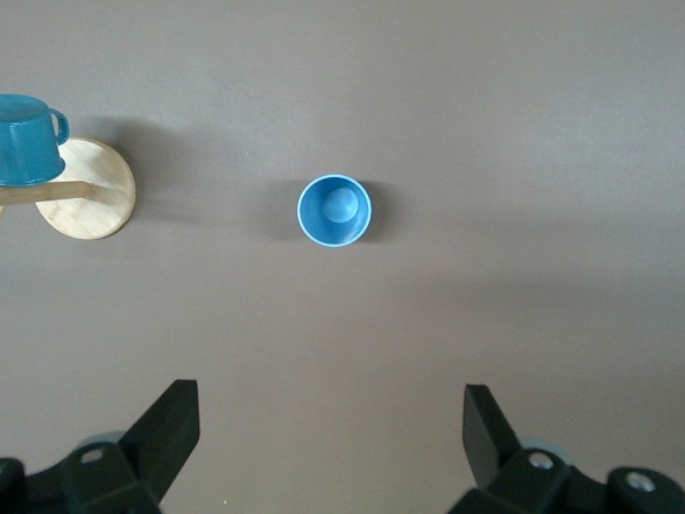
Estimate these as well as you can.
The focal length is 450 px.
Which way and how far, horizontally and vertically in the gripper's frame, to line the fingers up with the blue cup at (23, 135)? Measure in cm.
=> left: 31.2 cm, then up: 13.8 cm
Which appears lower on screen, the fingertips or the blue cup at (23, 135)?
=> the fingertips
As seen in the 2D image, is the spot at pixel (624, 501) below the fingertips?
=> yes
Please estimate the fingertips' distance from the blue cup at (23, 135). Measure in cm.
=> 44.0 cm
